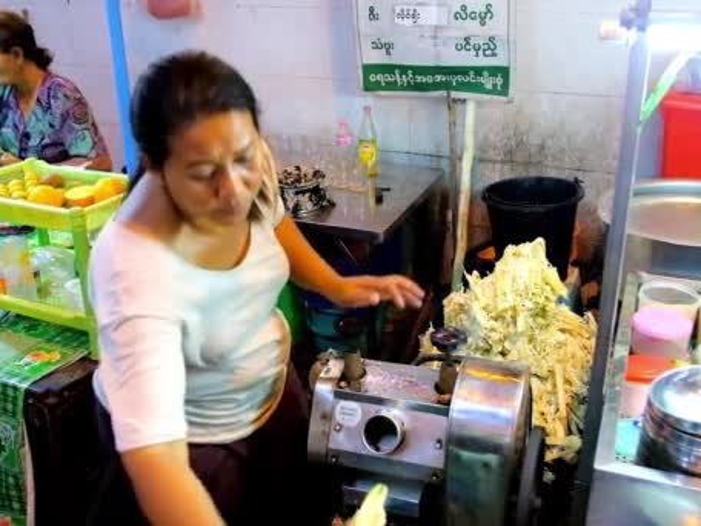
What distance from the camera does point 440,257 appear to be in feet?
10.4

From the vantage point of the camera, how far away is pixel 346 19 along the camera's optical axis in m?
2.97

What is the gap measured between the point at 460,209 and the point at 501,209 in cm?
41

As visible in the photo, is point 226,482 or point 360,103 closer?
point 226,482

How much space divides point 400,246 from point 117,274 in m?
1.70

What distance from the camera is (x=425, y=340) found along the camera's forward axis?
247 cm

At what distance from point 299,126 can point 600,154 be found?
3.98ft

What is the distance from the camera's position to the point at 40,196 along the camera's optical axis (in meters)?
1.91

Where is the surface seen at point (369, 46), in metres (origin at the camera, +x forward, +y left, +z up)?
(2.92, -0.07, 0.81)

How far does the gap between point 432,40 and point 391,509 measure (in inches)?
72.9

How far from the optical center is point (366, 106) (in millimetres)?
3051

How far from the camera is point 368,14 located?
113 inches

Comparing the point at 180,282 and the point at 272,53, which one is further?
the point at 272,53

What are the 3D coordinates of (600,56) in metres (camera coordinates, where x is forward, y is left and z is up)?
(2.66, -0.85, 0.70)

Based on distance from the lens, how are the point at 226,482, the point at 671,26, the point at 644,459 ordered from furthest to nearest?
1. the point at 226,482
2. the point at 644,459
3. the point at 671,26

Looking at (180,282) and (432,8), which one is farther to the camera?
(432,8)

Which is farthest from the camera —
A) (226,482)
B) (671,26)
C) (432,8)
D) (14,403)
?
(432,8)

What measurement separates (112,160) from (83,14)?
2.24 ft

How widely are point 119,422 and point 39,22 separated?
3021 millimetres

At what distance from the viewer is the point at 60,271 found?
2.05 m

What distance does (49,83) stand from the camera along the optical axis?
9.89 feet

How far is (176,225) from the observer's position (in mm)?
1266

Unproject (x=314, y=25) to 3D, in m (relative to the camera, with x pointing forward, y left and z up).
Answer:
(3.04, 0.14, 0.93)
